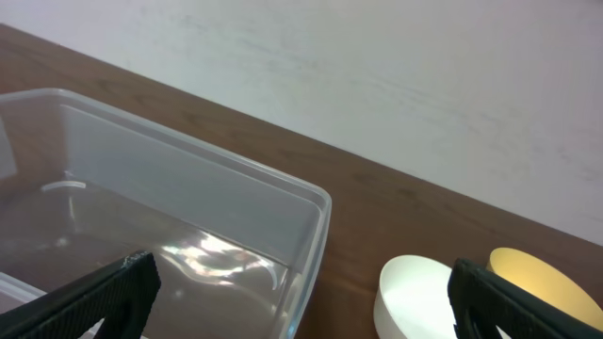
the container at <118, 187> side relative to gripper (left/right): left
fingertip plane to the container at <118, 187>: 23.5 centimetres
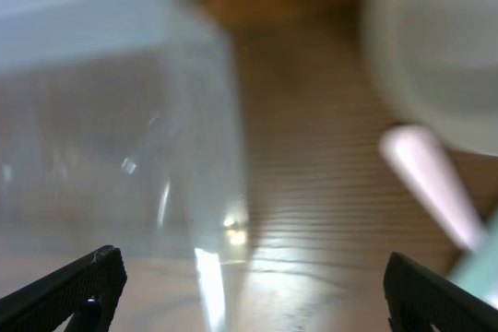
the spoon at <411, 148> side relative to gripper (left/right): right
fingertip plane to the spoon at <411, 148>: 8.9 centimetres
